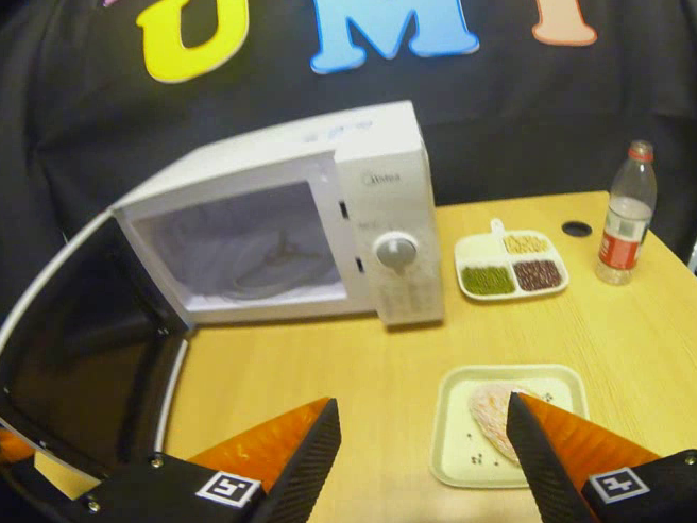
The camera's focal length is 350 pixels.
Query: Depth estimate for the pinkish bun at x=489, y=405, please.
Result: Approximately 301 mm
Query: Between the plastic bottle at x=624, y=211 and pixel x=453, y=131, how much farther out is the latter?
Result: Approximately 327 mm
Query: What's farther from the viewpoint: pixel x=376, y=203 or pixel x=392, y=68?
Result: Pixel x=392, y=68
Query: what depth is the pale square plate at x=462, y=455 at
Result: Approximately 269 mm
